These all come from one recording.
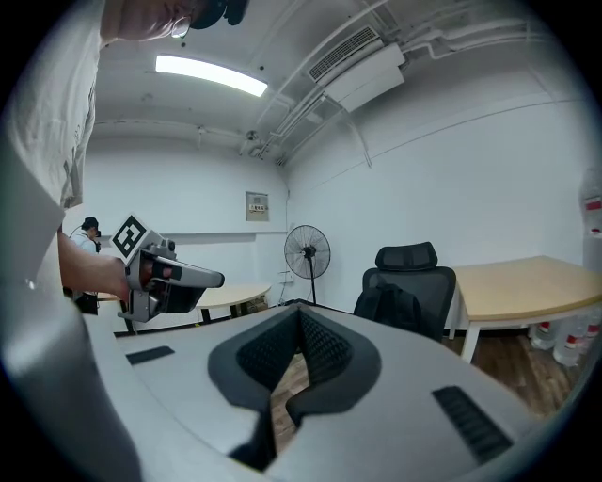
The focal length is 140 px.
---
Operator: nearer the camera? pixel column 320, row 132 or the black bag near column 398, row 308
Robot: black bag near column 398, row 308
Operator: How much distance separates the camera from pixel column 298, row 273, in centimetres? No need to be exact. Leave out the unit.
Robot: 215
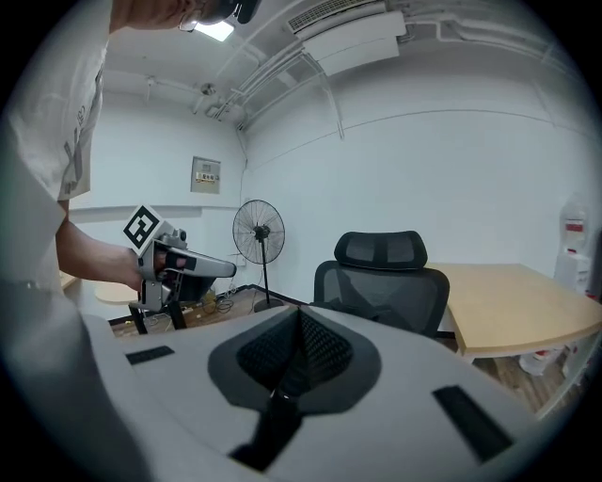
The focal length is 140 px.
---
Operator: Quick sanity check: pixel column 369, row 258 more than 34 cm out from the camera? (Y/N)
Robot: Y
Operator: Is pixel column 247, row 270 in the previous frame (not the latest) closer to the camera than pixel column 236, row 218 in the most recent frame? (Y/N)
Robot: N
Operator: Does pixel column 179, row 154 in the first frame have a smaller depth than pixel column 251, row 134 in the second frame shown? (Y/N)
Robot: Y
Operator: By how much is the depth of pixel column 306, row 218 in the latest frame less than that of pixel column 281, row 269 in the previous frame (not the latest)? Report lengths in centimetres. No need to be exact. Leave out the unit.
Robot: 102
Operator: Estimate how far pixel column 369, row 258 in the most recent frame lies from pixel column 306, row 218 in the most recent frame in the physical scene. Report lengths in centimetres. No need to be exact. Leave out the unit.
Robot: 120
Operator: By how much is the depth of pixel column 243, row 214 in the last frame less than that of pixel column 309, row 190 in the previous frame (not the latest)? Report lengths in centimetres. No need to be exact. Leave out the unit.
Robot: 78
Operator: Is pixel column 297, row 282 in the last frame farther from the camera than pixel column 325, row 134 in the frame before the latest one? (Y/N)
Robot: N
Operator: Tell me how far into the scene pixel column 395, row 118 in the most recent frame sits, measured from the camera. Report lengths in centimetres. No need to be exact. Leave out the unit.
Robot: 100
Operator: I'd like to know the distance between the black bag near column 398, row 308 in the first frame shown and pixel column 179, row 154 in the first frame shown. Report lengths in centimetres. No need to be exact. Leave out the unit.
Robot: 316
